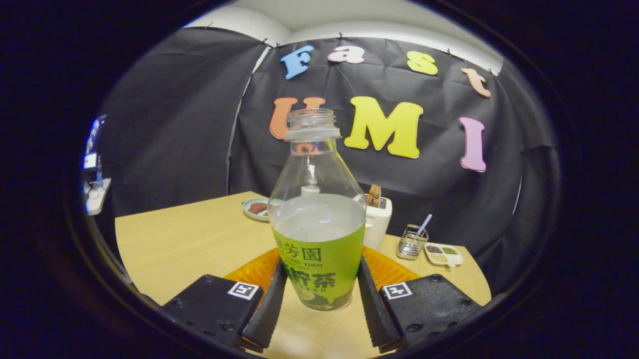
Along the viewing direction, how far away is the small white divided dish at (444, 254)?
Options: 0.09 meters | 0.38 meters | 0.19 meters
0.38 meters
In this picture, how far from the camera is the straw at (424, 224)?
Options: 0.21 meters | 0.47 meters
0.47 meters
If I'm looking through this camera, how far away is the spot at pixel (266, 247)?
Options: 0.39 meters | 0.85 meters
0.39 meters
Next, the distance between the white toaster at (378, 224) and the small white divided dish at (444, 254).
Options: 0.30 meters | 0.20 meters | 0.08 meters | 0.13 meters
0.30 meters
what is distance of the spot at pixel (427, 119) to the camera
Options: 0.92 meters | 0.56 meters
0.56 meters
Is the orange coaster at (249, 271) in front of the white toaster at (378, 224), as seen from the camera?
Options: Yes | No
Yes
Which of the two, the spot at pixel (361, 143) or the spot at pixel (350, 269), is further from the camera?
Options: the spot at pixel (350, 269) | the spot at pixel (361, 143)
the spot at pixel (361, 143)
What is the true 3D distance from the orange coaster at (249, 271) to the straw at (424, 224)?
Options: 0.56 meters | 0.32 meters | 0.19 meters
0.56 meters
